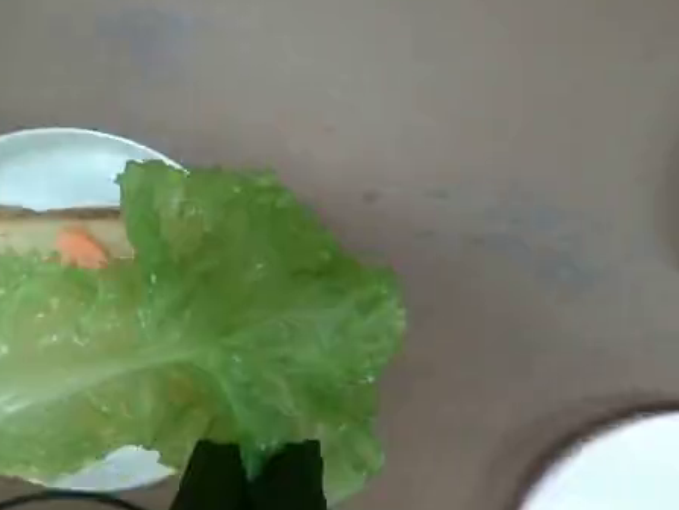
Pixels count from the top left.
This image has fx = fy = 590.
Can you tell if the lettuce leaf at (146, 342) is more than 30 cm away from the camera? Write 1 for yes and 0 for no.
0
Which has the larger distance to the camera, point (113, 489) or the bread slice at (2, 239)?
point (113, 489)
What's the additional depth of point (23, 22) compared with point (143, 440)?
approximately 12 cm
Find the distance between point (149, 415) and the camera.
approximately 14 cm
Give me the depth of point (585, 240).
approximately 31 cm
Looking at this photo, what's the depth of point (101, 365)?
approximately 14 cm
